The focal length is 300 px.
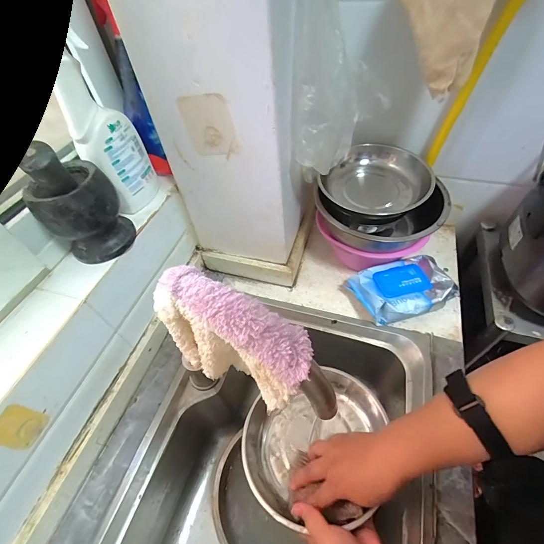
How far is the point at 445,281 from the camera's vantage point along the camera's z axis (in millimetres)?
566

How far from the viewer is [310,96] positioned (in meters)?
0.414

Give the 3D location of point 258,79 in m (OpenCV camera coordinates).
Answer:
(-0.016, -0.230, 0.360)

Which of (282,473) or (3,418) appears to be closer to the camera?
(3,418)

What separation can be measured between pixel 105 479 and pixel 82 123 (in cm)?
51.4

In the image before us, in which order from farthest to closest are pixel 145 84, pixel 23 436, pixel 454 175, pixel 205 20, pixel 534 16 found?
pixel 454 175 > pixel 534 16 > pixel 145 84 > pixel 23 436 > pixel 205 20

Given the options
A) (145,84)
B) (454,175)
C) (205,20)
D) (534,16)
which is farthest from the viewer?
(454,175)

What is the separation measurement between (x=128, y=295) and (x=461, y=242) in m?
0.761

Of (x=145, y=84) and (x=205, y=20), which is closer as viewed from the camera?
(x=205, y=20)

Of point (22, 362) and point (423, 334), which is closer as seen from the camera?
point (22, 362)

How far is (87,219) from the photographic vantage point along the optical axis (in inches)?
15.36

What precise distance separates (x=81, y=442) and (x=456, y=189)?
2.814 feet

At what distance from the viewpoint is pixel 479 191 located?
2.202 feet

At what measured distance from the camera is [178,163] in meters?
0.500

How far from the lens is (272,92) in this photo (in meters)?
0.369

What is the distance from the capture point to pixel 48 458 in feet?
1.349

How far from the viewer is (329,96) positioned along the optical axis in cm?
44.9

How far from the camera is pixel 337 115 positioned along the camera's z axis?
1.579 feet

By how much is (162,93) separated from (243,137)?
0.123 metres

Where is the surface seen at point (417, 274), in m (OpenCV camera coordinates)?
(0.284, 0.004, 0.587)

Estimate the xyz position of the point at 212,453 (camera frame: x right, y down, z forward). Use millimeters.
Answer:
(-123, 373, 620)

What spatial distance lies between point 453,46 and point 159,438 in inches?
28.59

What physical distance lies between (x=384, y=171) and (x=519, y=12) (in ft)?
0.937
